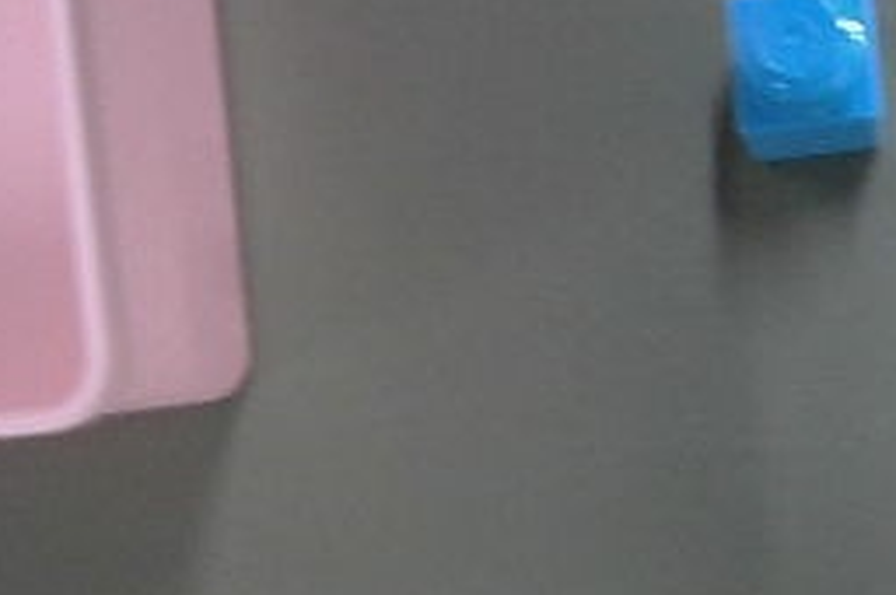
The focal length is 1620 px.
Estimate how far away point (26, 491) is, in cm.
44.1
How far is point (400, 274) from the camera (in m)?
0.418
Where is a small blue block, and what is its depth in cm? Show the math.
Pixel: (806, 29)
Edges: (733, 72), (880, 60)
Apparent size = √((880 − 733)² + (72 − 60)²) = 147 px
True size ≈ 3.2 cm
Depth = focal length × true size / apparent size = 1620 × 3.2 / 147 = 35.3 cm
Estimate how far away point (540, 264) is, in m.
0.411
